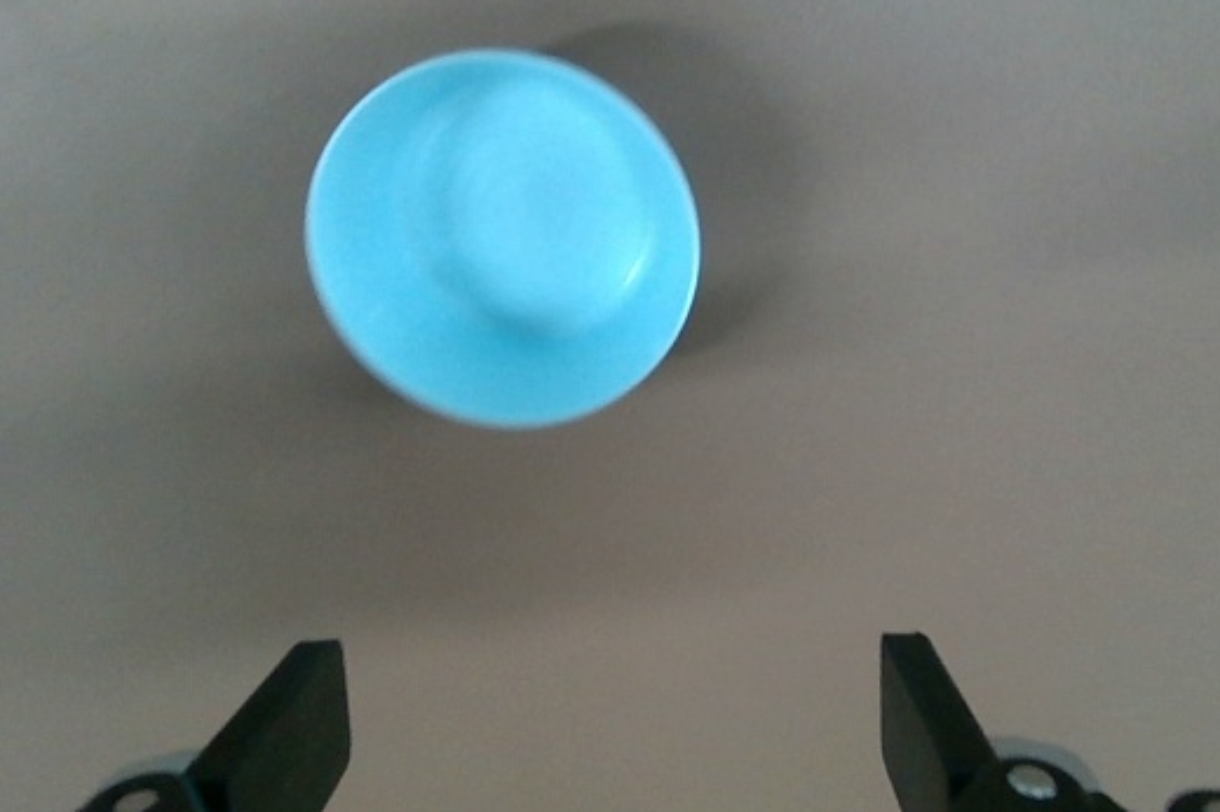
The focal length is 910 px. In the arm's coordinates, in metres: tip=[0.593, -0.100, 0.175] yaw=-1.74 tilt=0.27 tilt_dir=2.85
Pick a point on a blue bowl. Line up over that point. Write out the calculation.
Blue bowl: pixel (505, 226)
Spot straight below the gripper: (651, 341)
Offset right in the picture ≈ -0.052 m
Offset up in the picture ≈ 0.029 m
Picture right, in the arm's axes = (cos(yaw), sin(yaw)) = (cos(-1.74), sin(-1.74)) = (-0.168, -0.986)
Picture up, in the arm's axes = (-sin(yaw), cos(yaw)) = (0.986, -0.168)
Move = offset right × picture right + offset up × picture up = -0.052 × (-0.168, -0.986) + 0.029 × (0.986, -0.168) = (0.037, 0.046) m
Goal = tip + move = (0.593, -0.100) + (0.037, 0.046) = (0.630, -0.054) m
Distance to move = √(0.037² + 0.046²) = 0.059 m
Lined up before the move (within 0.02 m)? 0.059 ≥ 0.02, so no
